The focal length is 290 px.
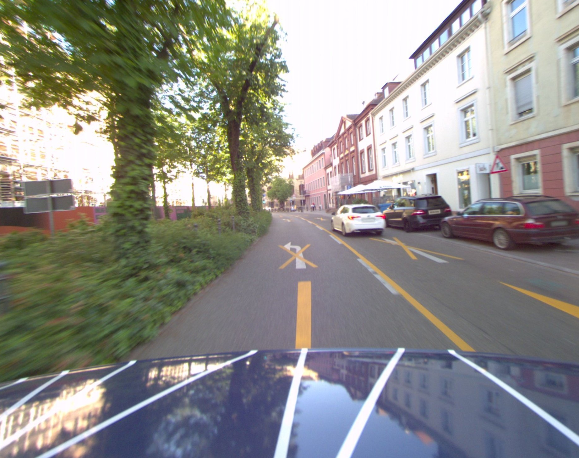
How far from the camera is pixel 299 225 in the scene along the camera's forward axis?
21.1m

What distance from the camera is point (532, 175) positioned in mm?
12595

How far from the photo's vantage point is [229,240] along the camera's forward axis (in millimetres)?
9157

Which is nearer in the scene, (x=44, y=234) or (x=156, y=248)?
(x=156, y=248)

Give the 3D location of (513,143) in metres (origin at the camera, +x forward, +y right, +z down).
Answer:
(11.97, 10.04, -3.81)

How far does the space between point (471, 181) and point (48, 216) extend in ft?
61.4

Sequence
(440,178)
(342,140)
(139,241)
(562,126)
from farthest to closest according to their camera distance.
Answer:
(342,140), (440,178), (562,126), (139,241)

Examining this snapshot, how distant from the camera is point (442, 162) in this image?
17326 mm

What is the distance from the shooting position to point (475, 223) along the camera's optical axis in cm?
869

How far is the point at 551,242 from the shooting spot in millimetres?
6659

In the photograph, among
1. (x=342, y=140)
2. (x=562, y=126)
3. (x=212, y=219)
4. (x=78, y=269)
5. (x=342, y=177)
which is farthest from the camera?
(x=342, y=140)

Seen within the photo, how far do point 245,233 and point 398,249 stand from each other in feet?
21.5

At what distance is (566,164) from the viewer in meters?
9.70

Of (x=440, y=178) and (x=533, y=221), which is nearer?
(x=533, y=221)

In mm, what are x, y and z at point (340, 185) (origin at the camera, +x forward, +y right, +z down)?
(35599, 6588, -5601)

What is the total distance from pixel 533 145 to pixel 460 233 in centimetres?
568

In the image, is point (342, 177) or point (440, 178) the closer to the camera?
point (440, 178)

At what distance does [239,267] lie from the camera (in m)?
8.06

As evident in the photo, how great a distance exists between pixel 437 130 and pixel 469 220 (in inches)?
438

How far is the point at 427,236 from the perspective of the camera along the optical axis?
12012 millimetres

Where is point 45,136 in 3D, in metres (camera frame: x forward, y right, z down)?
(25.98, -21.47, -8.26)

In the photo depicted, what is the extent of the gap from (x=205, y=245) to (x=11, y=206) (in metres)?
17.5

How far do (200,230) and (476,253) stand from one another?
9.71 m
